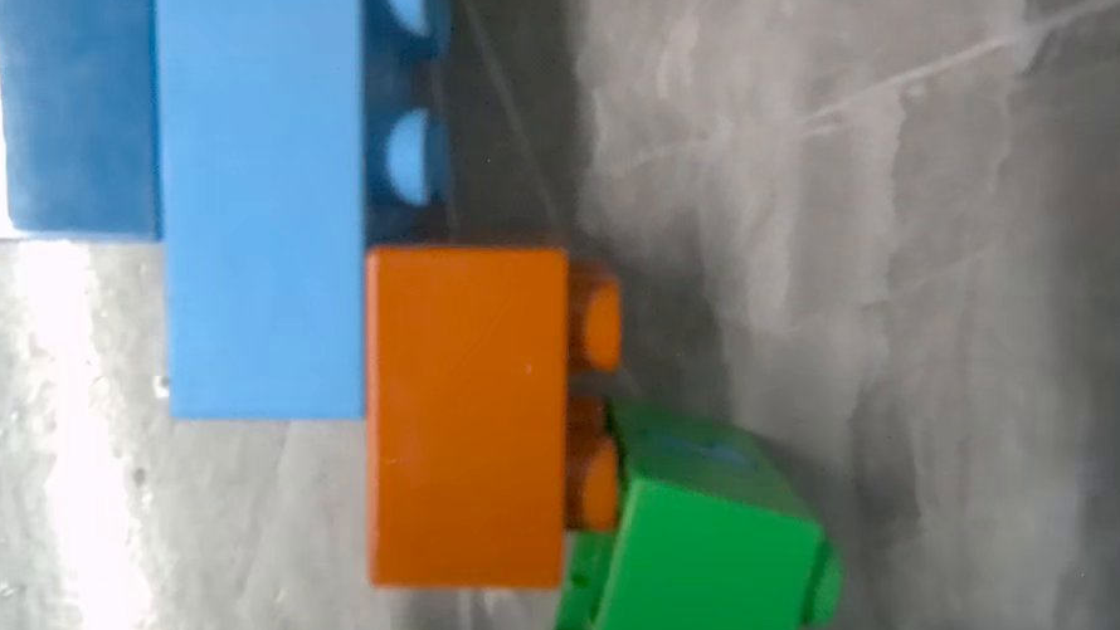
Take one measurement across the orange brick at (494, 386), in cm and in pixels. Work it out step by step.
True size ≈ 3.1 cm
Edges: (494, 248), (494, 586)
Size in the image = 586 - 248 = 338 px
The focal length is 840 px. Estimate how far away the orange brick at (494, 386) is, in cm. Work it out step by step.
Distance = focal length * true size / size in the image = 840 * 3.1 / 338 = 7.7 cm
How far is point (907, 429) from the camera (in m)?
0.113
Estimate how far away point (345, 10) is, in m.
0.079
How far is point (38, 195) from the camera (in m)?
0.081
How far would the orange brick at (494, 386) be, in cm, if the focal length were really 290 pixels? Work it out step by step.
Distance = focal length * true size / size in the image = 290 * 3.1 / 338 = 2.7 cm
